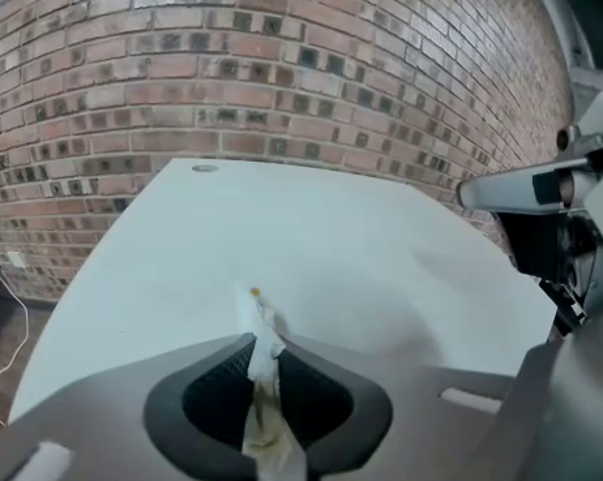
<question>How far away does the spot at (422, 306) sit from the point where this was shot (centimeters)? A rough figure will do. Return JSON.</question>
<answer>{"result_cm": 19}</answer>
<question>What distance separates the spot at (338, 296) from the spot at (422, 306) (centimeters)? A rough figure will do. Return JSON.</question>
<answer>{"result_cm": 9}</answer>
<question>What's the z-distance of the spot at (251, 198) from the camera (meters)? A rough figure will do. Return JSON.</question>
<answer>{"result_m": 0.29}</answer>
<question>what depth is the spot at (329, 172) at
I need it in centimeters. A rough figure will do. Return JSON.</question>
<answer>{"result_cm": 55}</answer>
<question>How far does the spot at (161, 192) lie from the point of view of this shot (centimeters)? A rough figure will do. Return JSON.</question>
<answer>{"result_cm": 25}</answer>
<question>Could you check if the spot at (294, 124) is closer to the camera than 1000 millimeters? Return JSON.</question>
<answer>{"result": true}</answer>
